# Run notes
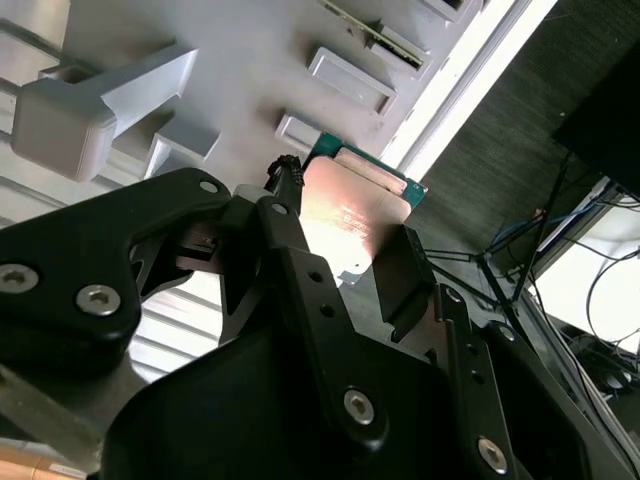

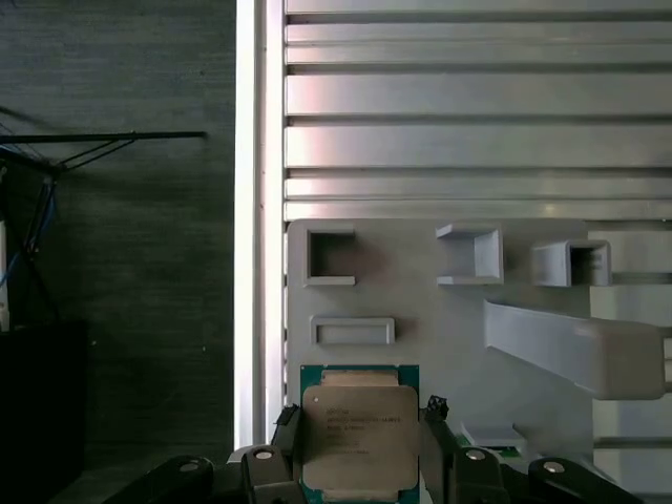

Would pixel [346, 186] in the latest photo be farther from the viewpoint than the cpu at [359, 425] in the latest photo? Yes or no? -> Yes.
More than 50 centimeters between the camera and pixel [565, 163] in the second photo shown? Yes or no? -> No.
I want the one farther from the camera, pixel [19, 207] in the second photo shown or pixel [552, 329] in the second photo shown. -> Pixel [19, 207] in the second photo shown.
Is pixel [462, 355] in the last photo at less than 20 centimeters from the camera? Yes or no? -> No.
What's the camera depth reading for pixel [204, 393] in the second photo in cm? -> 112.6 centimeters.
